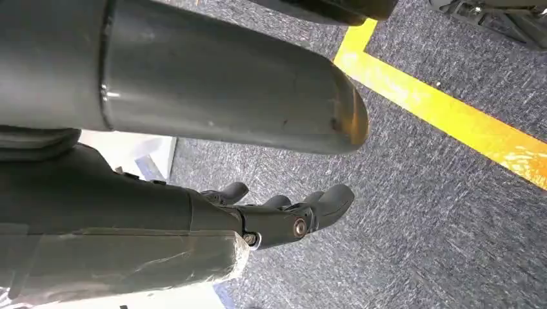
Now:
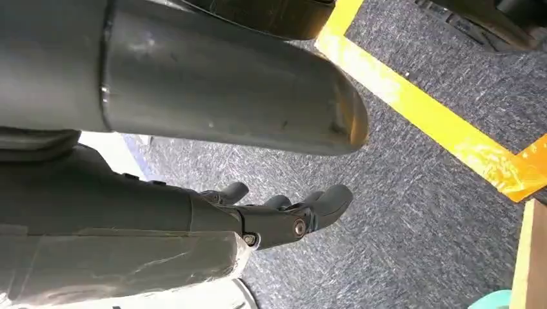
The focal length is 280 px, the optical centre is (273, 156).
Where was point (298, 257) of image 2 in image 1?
[333, 290]
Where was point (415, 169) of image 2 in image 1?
[458, 185]
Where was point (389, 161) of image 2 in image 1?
[428, 178]
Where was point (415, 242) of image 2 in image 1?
[468, 268]
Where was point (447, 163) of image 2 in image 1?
[497, 176]
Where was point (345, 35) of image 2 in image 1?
[365, 50]
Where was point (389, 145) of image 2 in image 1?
[425, 161]
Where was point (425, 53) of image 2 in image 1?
[456, 59]
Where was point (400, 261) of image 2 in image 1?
[452, 291]
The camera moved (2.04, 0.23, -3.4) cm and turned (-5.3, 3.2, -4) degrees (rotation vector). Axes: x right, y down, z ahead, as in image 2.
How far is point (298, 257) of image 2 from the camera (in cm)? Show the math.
Match in image 1: (333, 290)
Lens distortion: small
Without the rotation = (333, 290) rotated by (5.3, -3.2, 4) degrees = (307, 261)
Disparity in x = 307 - 298 = 9 px, too small to triangulate
Depth ≈ 81.5 cm
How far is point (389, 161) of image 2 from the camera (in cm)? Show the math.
Match in image 1: (428, 178)
Lens distortion: small
Without the rotation = (428, 178) rotated by (5.3, -3.2, 4) degrees = (407, 162)
Disparity in x = 407 - 389 = 18 px
Pixels from centre = 407 - 273 = 134 px
Depth = (focal length × move right - pixels from centre × move ahead) / disparity = (280 × 2.04 - 134 × (-3.4)) / 18 = (571.2 - (-455.6)) / 18 = 1026.8 / 18 = 57.0 cm
